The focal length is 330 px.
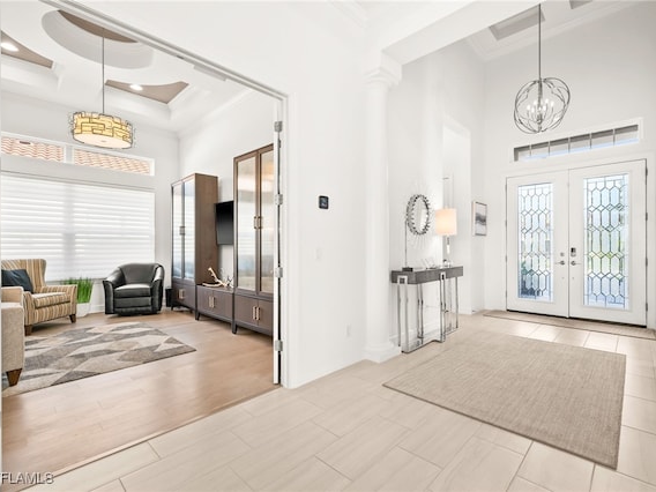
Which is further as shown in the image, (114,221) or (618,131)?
(114,221)

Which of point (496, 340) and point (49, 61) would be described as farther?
point (49, 61)

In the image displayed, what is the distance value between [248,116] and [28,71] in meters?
3.20

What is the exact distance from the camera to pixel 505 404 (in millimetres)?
2375

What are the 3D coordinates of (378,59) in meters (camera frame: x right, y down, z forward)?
(0.50, -1.84, 3.27)

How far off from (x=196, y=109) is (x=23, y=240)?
348 centimetres

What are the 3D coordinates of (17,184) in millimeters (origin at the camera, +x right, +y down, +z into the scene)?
(-4860, -972, 5488)

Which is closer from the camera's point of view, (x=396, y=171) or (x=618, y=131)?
(x=396, y=171)

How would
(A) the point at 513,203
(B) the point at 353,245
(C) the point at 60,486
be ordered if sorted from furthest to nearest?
(A) the point at 513,203 > (B) the point at 353,245 > (C) the point at 60,486

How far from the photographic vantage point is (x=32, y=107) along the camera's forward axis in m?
5.64

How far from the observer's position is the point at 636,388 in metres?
2.60

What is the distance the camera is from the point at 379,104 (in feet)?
11.1

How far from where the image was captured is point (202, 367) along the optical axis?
331cm

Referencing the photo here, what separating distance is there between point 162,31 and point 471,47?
18.2 ft

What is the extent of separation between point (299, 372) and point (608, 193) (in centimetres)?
516

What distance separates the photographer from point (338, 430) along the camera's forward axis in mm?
2114

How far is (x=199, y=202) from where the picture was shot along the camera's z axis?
5784 millimetres

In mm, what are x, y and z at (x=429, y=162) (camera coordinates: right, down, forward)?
(1355, -1116, 4394)

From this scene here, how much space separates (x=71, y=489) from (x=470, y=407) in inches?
93.1

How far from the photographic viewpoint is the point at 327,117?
307 cm

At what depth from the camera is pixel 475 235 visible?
5732 mm

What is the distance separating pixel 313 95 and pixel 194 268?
3.84 m

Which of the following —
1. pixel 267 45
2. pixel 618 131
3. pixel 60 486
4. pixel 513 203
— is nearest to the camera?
pixel 60 486
